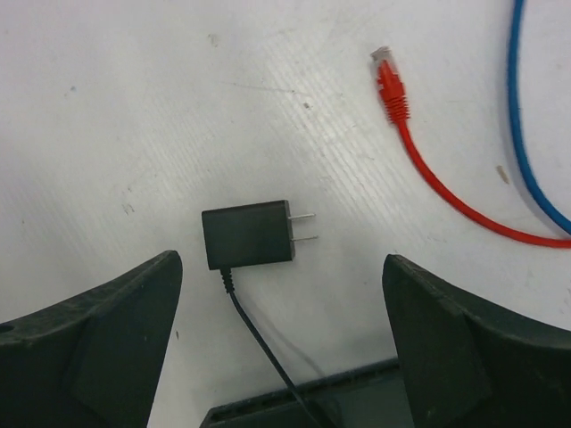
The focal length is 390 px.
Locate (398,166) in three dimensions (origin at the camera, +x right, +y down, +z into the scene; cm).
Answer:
(6.8, -2.9, 23.2)

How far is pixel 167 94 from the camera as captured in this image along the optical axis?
24.5 centimetres

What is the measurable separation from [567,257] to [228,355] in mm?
214

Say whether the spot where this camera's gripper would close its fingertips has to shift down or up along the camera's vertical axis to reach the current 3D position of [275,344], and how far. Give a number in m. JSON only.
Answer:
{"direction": "down", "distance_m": 0.064}

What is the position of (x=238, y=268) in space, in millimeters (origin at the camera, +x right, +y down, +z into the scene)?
(-29, 35, 245)

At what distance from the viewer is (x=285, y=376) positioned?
233mm

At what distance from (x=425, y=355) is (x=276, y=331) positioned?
5.91 inches

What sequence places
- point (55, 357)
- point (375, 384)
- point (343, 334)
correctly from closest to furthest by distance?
point (55, 357), point (375, 384), point (343, 334)

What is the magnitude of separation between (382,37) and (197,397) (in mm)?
254

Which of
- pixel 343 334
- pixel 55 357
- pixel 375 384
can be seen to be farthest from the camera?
pixel 343 334

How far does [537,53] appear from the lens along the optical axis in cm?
22.2

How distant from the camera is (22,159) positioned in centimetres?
25.7

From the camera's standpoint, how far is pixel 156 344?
0.398 ft

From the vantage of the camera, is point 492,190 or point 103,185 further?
point 103,185

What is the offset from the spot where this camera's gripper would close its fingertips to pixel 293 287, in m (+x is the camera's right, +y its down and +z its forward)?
(0.006, 0.028, 0.092)

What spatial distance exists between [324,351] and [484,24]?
219 millimetres

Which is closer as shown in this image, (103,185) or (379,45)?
(379,45)

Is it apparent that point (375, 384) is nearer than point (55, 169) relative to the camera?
Yes

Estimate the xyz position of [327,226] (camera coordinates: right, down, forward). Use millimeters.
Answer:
(26, 7, 238)

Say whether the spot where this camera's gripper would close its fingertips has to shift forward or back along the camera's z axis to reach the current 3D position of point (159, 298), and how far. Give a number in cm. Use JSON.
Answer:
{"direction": "back", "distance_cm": 2.6}

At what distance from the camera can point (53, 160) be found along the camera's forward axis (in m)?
0.26

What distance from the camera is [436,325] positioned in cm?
9.7

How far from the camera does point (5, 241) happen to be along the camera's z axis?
10.26 inches

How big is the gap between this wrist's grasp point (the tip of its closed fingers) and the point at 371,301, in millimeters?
110

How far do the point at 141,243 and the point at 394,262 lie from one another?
0.17 metres

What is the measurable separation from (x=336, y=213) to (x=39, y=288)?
0.670 ft

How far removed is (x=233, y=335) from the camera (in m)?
0.25
